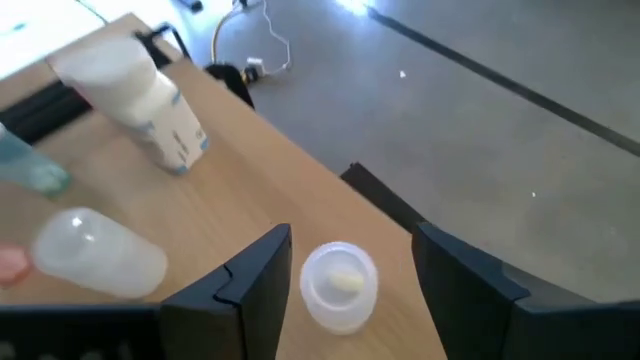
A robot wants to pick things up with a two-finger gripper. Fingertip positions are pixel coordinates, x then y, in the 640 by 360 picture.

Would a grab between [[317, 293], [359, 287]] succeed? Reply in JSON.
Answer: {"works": false, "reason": "too_narrow"}

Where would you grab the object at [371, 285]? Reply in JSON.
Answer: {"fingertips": [[283, 298], [393, 282]]}

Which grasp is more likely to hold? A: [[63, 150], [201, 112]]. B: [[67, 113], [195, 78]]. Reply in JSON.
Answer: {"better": "B", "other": "slips"}

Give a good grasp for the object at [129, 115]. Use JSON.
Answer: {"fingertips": [[81, 130], [182, 71]]}

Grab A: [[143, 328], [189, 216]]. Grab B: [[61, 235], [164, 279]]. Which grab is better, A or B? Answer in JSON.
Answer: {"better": "B", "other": "misses"}

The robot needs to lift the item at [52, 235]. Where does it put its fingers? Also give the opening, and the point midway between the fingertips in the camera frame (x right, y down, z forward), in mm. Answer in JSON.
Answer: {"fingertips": [[74, 309], [140, 213]], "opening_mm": 55, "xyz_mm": [-115, 42, 171]}

